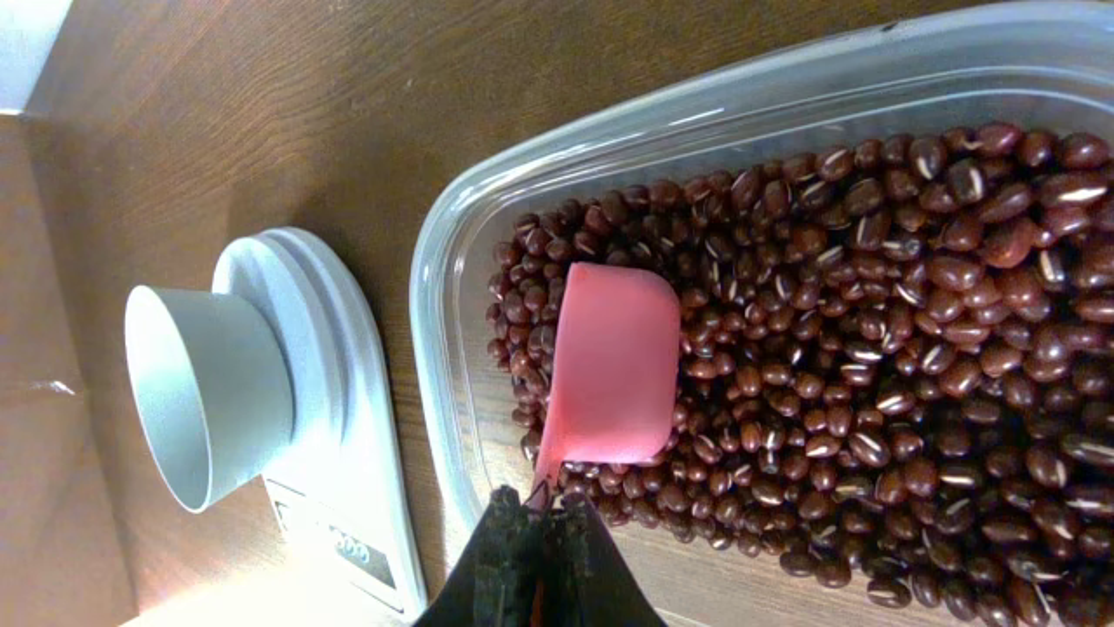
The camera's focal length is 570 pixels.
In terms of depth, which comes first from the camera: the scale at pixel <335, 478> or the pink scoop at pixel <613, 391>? pink scoop
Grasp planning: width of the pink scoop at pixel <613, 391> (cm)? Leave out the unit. 2.6
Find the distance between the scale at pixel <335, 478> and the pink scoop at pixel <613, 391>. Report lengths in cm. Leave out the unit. 25.5
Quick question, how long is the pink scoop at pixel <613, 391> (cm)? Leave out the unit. 4.1
